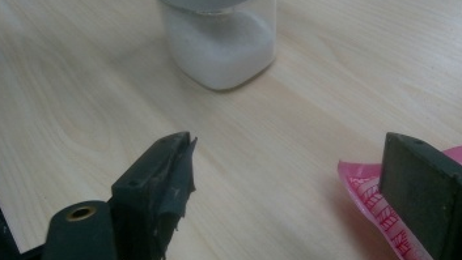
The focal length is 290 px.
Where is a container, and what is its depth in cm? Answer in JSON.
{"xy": [216, 7], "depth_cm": 16.7}
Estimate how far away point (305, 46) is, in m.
0.251
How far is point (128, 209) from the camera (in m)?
0.064
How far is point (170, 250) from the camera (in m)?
0.148
